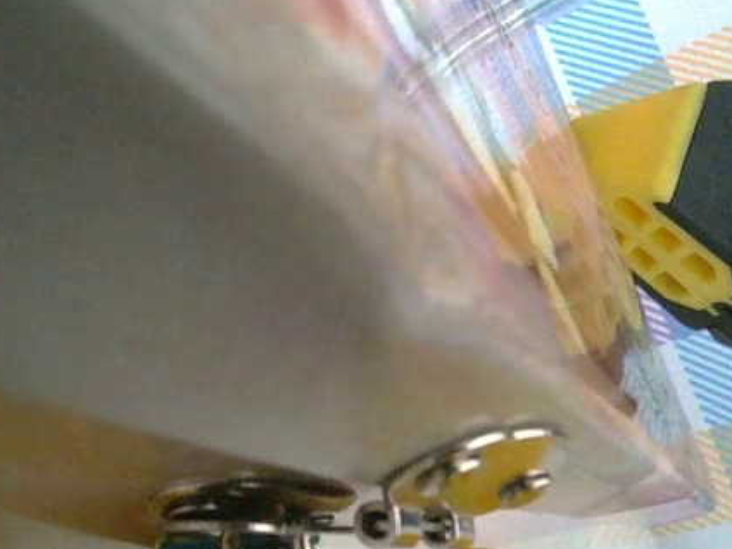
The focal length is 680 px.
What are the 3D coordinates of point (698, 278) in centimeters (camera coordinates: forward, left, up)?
(19.0, -9.0, -0.1)

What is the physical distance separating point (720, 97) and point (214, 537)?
16.9 centimetres

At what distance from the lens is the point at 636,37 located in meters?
0.710

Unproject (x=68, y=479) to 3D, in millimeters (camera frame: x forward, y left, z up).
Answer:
(68, 31, -21)

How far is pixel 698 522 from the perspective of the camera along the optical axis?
645mm

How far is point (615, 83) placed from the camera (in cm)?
71.4

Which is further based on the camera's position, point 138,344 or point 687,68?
point 687,68

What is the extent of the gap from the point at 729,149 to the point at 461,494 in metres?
0.138

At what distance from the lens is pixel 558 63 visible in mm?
740

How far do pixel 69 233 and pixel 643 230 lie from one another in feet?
0.575

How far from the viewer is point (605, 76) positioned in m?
0.720

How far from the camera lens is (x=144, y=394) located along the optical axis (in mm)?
58

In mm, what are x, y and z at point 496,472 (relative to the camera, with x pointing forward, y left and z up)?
(82, -16, -24)

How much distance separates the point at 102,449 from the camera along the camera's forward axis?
0.064m

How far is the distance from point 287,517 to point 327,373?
27mm

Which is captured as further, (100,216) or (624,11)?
(624,11)

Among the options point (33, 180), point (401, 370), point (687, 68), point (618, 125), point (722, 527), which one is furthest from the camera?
point (687, 68)

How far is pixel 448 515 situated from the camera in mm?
83

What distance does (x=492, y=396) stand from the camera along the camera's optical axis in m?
0.071

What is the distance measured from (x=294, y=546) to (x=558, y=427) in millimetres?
35

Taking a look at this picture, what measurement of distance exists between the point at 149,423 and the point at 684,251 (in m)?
0.162

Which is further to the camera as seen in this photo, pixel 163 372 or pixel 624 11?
pixel 624 11

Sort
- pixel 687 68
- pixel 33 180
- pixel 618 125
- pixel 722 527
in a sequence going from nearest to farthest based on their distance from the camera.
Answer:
pixel 33 180
pixel 618 125
pixel 722 527
pixel 687 68
